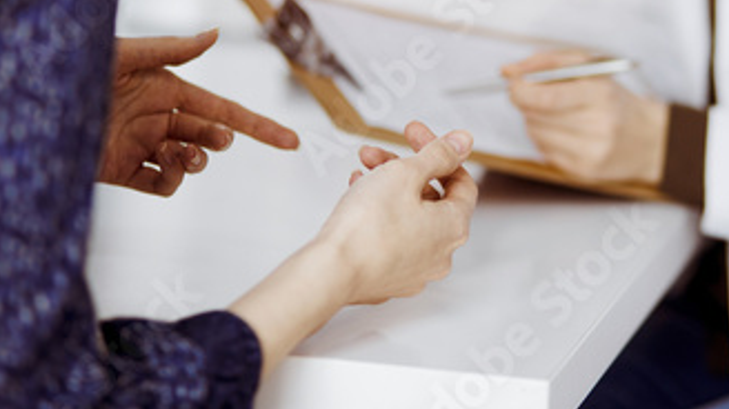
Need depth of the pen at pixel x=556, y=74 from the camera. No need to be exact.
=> roughly 113 cm
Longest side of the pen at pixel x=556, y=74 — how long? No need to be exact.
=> roughly 12 cm
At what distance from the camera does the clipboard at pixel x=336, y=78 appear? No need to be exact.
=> roughly 111 cm
